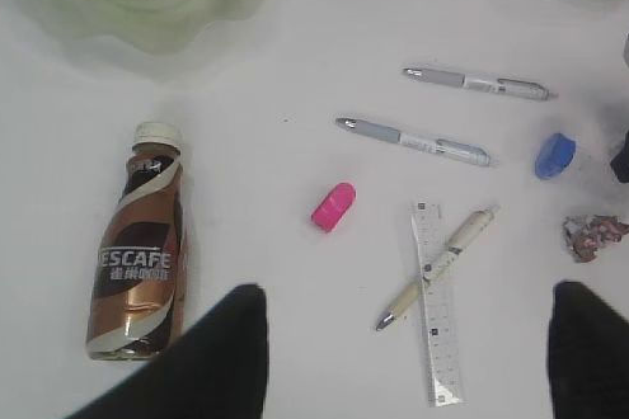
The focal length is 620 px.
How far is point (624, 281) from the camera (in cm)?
55.0
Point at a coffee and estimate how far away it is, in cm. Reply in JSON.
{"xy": [137, 250], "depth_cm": 40.9}
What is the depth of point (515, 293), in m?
0.522
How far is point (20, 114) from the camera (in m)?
0.470
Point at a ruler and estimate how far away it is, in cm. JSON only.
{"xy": [437, 310], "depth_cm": 49.6}
